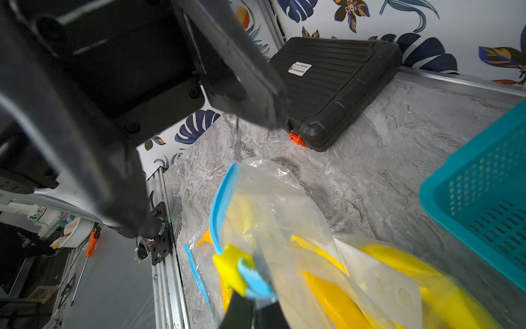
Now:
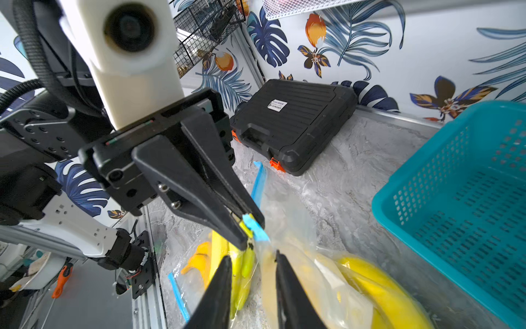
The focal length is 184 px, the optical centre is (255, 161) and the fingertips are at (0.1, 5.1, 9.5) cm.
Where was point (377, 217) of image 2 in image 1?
[424, 205]
